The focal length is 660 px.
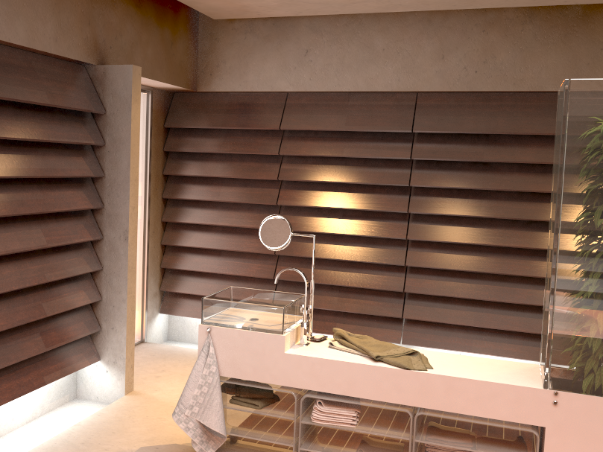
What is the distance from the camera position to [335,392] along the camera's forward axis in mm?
2903

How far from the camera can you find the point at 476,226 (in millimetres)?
4634

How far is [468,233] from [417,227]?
35 cm

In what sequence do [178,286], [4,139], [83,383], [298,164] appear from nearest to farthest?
[4,139] → [83,383] → [298,164] → [178,286]

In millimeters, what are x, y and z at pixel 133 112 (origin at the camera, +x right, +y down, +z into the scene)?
(-999, -675, 3883)

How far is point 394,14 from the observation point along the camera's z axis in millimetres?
4701

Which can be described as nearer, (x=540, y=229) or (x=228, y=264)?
(x=540, y=229)

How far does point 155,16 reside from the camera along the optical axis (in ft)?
14.8

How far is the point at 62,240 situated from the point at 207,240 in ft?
5.61

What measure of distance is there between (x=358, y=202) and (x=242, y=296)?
1712 mm

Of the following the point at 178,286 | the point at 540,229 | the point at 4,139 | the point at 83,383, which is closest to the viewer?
the point at 4,139

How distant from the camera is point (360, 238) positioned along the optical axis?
4906 mm

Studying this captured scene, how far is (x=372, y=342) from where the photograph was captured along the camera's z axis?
3.06 metres

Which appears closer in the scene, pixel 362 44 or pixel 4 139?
pixel 4 139

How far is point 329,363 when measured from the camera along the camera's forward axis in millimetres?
2901

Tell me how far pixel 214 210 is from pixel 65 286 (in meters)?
1.66

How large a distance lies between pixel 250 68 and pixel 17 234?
7.83 ft

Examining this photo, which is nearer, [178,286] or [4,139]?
[4,139]

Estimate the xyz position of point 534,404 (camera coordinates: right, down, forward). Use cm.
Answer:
(91, 70, 266)

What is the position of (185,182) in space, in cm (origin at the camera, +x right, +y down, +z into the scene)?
(-93, -35, 528)

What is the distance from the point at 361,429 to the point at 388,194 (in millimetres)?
2226

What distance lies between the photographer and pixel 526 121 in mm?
4466

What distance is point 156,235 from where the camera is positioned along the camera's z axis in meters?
5.24
